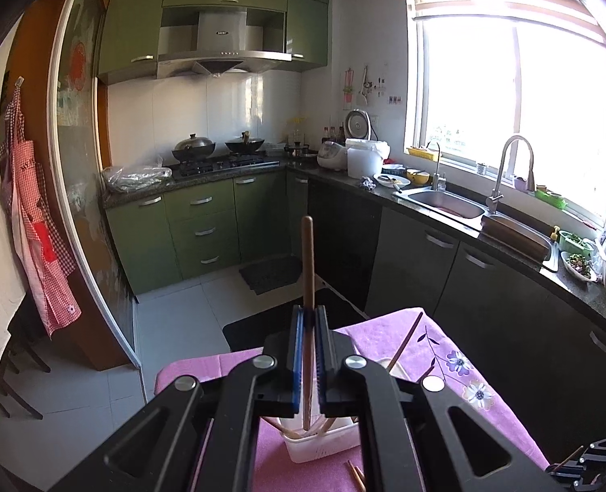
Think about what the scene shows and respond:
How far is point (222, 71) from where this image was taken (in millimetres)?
1433

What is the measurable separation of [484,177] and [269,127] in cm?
177.0

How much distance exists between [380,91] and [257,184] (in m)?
1.108

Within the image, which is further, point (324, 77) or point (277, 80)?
point (277, 80)

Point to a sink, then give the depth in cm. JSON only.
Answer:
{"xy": [447, 202], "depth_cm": 113.8}

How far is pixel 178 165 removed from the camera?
1.679 m

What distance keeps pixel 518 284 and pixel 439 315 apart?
40.0cm

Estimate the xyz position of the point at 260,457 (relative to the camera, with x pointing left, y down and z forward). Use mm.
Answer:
(63, 303, 257)

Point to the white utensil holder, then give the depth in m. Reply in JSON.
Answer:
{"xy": [321, 442], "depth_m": 0.193}

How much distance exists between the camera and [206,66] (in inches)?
52.34

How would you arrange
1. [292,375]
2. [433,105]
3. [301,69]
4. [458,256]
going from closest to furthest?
1. [292,375]
2. [458,256]
3. [433,105]
4. [301,69]

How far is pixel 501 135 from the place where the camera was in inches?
38.54

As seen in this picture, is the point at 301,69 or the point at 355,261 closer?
the point at 355,261

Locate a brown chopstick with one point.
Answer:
[308, 271]

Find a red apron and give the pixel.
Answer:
(34, 239)

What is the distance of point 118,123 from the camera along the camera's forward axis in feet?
4.339

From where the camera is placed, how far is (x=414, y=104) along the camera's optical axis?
1.348m

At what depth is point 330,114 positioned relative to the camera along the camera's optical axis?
1.831 m

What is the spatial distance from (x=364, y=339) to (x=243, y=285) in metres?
1.429

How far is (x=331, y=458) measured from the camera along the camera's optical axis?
0.845 feet

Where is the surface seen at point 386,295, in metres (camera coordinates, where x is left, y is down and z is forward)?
(-0.425, 0.250, 1.196)
